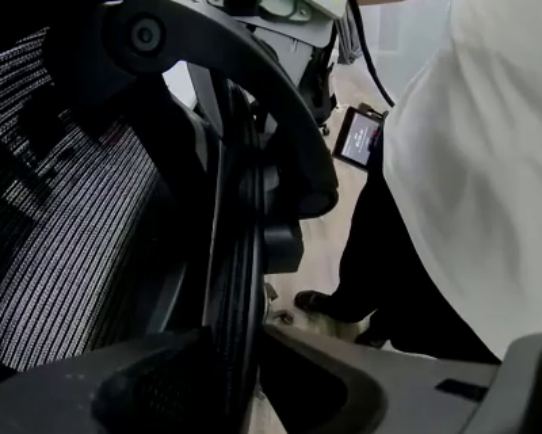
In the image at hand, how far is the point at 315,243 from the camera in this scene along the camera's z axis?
4.552 ft

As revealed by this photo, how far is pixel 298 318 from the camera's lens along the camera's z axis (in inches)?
44.88

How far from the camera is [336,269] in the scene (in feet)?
4.239

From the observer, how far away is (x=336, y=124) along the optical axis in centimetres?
200.5

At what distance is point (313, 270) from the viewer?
1286 mm

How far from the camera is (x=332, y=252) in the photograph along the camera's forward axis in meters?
1.350
